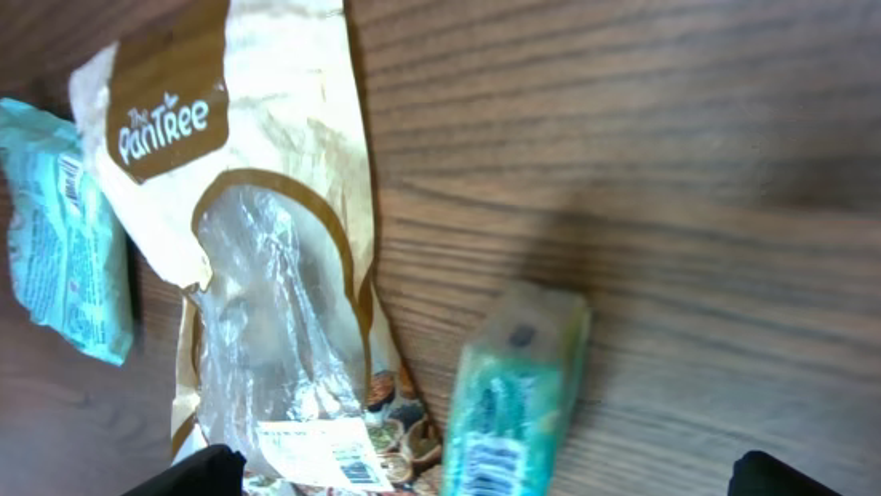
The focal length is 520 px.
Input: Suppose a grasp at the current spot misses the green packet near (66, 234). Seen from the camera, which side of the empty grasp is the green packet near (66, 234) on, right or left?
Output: left
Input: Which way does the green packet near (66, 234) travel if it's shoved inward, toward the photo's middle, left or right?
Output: right
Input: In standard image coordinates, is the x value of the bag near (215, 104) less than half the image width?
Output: yes
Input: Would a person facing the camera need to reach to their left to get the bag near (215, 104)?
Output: no
